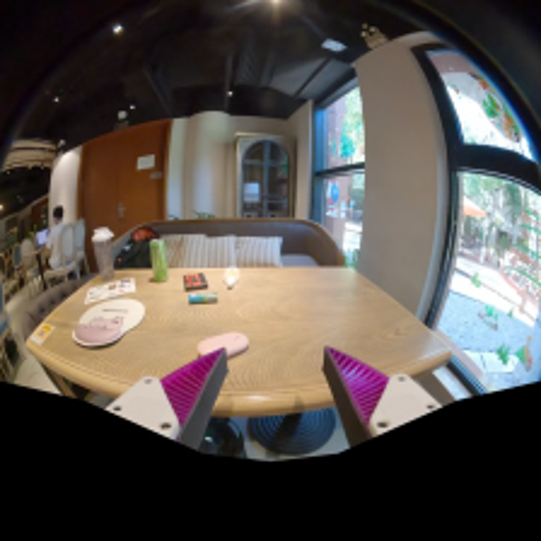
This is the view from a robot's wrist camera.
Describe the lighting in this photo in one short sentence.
Bright daylight comes through the windows on the right, while the ceiling is dark with a few small lights.
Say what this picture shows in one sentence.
A wide-angle view shows a two-jawed gripper with magenta inner surfaces in front of a wooden table holding small items, with a cushioned sofa behind it and large windows on the right.
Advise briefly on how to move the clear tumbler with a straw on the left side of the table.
Keep it upright and grip gently.
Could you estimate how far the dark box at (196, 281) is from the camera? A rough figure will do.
68 centimeters
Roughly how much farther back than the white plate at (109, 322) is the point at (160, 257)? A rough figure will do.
25 centimeters
